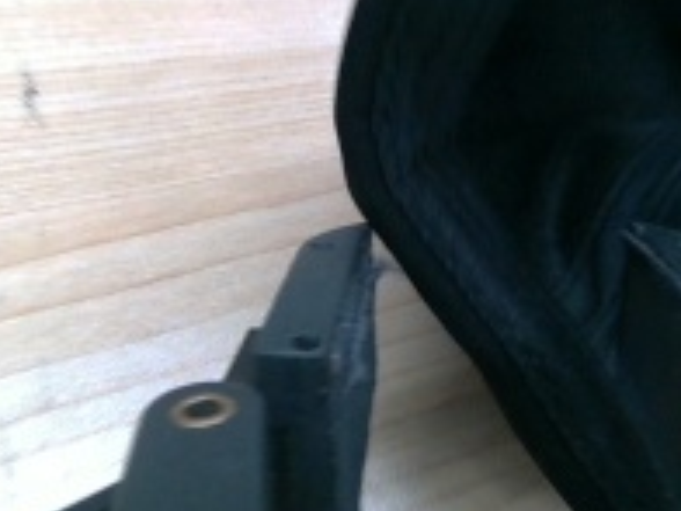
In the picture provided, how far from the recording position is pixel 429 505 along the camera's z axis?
135 mm

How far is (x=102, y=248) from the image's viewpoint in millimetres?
154

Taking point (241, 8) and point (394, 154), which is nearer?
point (394, 154)

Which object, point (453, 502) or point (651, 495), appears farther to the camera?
point (453, 502)

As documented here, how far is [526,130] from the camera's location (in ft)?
0.52

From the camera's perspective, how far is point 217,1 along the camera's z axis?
0.628 feet

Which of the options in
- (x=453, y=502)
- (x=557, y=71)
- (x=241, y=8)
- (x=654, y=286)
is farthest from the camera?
(x=241, y=8)

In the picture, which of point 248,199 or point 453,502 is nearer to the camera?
point 453,502

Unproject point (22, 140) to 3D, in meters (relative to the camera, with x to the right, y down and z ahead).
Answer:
(-0.066, -0.024, 0.165)

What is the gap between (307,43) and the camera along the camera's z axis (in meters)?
0.19

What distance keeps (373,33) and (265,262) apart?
0.07 meters

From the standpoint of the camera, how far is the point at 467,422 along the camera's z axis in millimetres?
143

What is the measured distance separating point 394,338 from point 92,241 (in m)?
0.06

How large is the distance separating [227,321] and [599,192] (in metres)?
0.08

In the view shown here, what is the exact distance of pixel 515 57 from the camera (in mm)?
155

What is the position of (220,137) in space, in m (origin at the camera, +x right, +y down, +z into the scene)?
(-0.026, -0.026, 0.171)

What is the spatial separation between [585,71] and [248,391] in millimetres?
114

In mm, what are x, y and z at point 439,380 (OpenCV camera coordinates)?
(20, 24, 147)

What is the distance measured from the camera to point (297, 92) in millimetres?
180

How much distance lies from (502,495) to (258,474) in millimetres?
87

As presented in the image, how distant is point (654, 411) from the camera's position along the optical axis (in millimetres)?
89

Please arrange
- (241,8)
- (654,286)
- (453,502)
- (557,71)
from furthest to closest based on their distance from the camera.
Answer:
1. (241,8)
2. (557,71)
3. (453,502)
4. (654,286)
